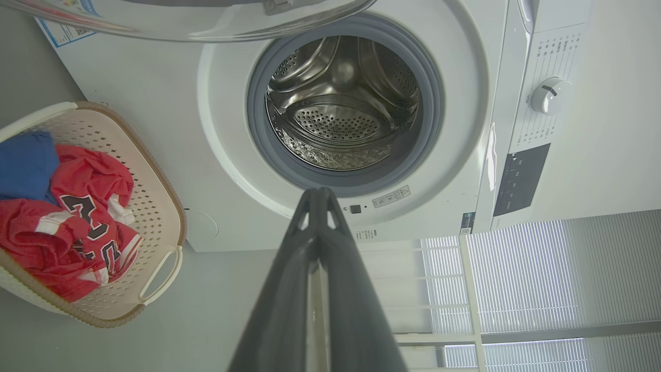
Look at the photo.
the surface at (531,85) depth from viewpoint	39.2 cm
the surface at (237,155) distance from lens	51.4 cm
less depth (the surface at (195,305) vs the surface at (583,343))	The surface at (195,305)
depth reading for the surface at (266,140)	49.4 cm
